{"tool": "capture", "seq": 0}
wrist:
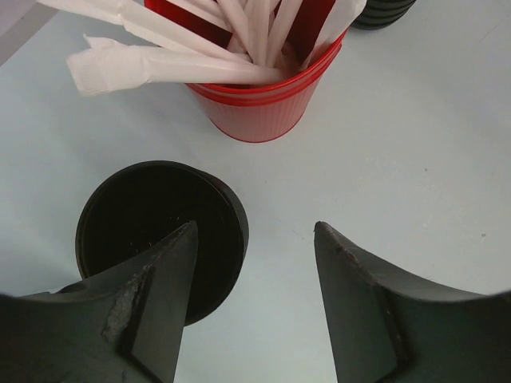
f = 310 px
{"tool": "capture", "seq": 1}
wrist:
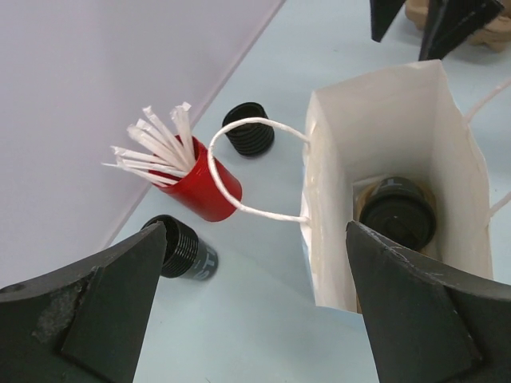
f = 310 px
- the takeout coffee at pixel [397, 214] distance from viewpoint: 37.3 centimetres
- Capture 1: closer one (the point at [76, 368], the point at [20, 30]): the point at [76, 368]
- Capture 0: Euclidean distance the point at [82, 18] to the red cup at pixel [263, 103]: 25.3 centimetres
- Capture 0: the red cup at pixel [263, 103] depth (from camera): 17.4 centimetres
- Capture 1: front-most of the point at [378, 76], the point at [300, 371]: the point at [378, 76]
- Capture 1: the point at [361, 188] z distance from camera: 48.0 centimetres
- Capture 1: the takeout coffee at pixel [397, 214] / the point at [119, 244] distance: 33.8 centimetres
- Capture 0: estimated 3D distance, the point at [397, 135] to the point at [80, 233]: 28.2 centimetres
